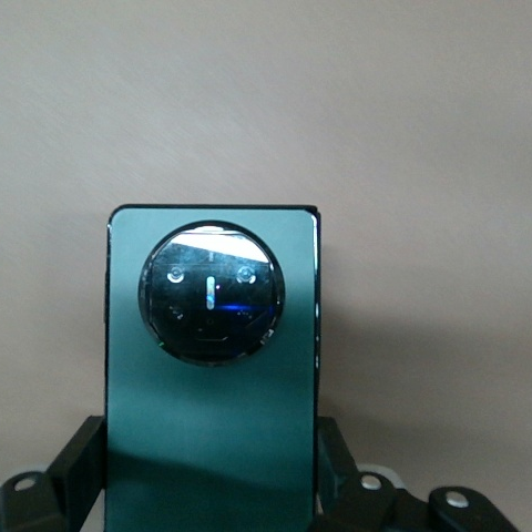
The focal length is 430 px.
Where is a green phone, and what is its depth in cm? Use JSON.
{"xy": [213, 285], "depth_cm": 12.7}
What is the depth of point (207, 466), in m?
0.131
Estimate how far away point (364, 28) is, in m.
0.191
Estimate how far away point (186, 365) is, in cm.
13.2
